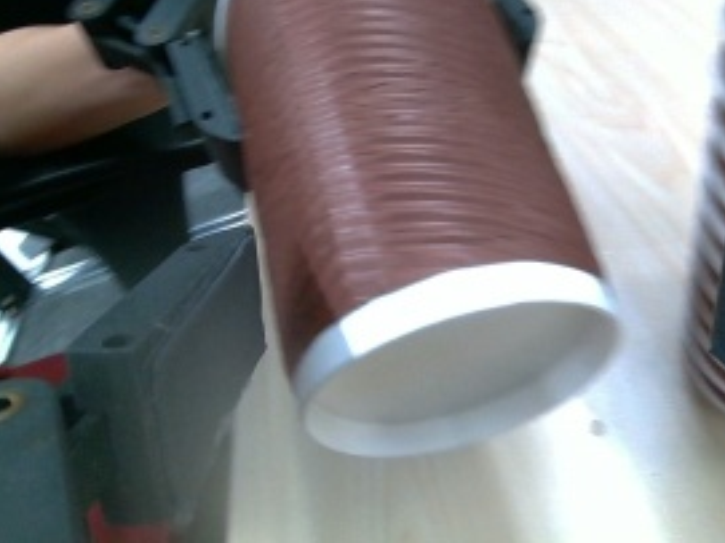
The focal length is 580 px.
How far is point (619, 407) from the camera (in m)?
0.23
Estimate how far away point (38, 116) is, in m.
0.38
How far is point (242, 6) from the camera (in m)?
0.14
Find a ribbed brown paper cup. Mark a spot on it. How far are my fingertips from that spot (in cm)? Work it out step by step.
Where the fingertips would meet: pixel (481, 255), depth ~ 11.2 cm
Ribbed brown paper cup: pixel (445, 322), depth ~ 9.2 cm
Forward = object depth - fingertip depth = 9.2 - 11.2 = -2.0 cm
Right of the fingertips ~ -0.7 cm
Down from the fingertips ~ 0.9 cm
Distance = sqrt(forward**2 + right**2 + down**2) = sqrt((-2.0)**2 + (-0.7)**2 + 0.9**2) = 2.3 cm
